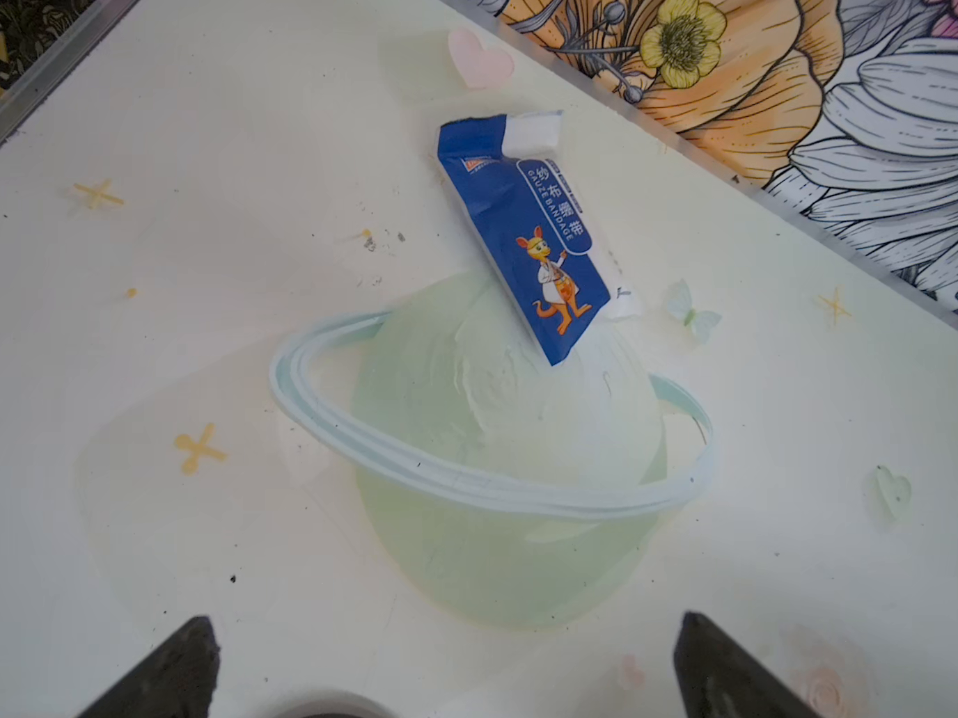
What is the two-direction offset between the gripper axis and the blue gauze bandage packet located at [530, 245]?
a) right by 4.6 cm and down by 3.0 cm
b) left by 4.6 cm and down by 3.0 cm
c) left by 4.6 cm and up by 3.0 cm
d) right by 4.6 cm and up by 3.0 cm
d)

